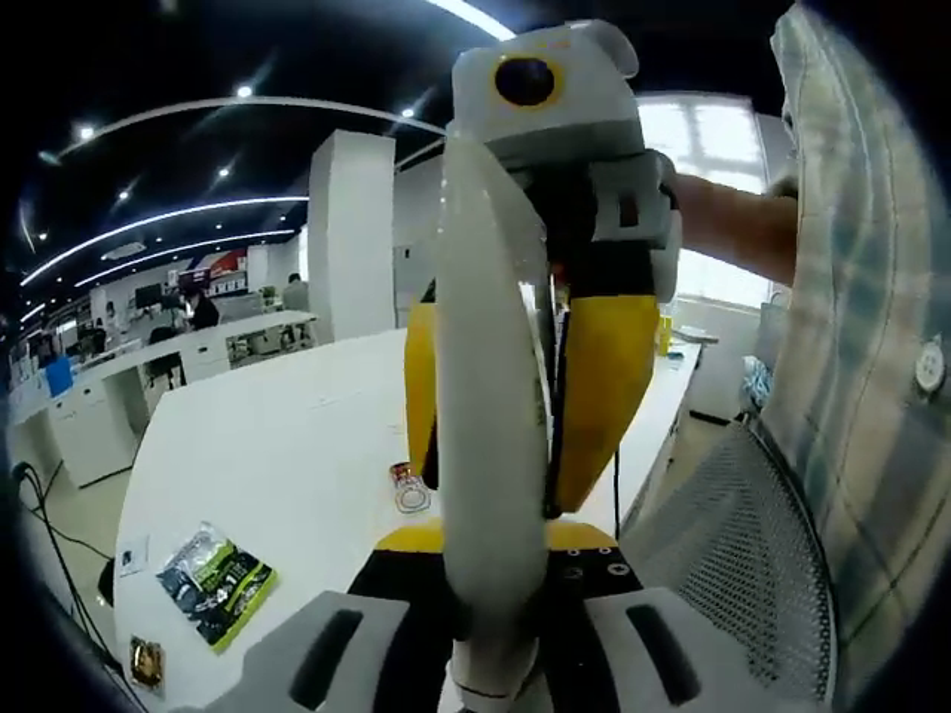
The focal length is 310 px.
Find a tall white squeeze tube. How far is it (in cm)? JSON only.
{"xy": [491, 431], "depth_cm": 6.2}
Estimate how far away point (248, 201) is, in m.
3.065
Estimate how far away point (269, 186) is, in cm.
299.9
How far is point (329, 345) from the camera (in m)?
1.077
